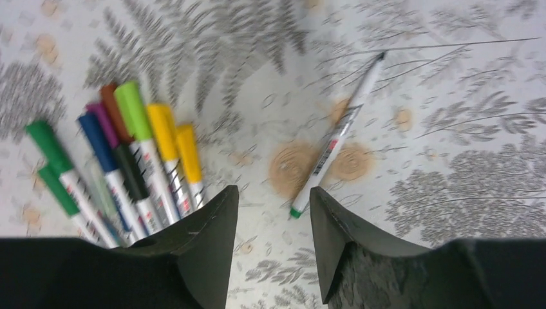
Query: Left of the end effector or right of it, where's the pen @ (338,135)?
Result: right
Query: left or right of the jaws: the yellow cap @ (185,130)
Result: left
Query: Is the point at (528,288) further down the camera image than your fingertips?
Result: yes
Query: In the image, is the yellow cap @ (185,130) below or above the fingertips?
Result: above
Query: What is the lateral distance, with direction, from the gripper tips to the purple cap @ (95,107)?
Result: left 0.121 m
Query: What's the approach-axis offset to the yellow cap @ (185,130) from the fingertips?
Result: approx. 0.057 m
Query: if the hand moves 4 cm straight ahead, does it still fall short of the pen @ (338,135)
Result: yes
